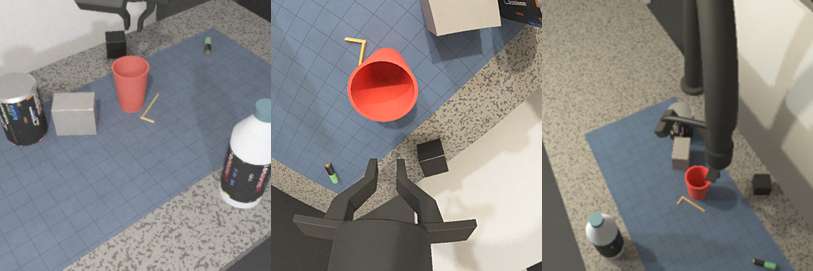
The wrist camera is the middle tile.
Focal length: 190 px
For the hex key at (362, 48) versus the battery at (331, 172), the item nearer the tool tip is the hex key.
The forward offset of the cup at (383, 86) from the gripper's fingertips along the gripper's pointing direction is 11.0cm.
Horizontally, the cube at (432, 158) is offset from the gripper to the right.
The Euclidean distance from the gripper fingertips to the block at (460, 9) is 16.0cm.
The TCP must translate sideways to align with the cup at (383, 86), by 1.0cm to the left.
